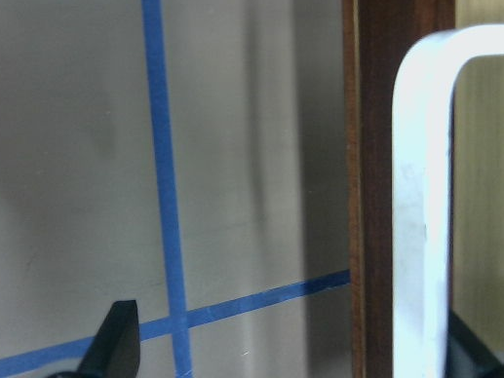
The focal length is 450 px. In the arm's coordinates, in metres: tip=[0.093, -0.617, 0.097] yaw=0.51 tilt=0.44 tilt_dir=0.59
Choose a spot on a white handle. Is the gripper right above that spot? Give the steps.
White handle: pixel (419, 204)
Going straight down, the gripper lands at: (183, 237)
Offset right in the picture ≈ 0.025 m
Offset up in the picture ≈ 0.042 m
Picture right, in the arm's axes = (cos(yaw), sin(yaw)) = (cos(0.51), sin(0.51)) = (0.873, 0.488)
Picture up, in the arm's axes = (-sin(yaw), cos(yaw)) = (-0.488, 0.873)
Move = offset right × picture right + offset up × picture up = 0.025 × (0.873, 0.488) + 0.042 × (-0.488, 0.873) = (0.001, 0.049) m
Target = tip + move = (0.093, -0.617) + (0.001, 0.049) = (0.094, -0.568) m
Distance to move = √(0.001² + 0.049²) = 0.049 m
Lined up (within 0.02 m)? 0.049 ≥ 0.02, so no
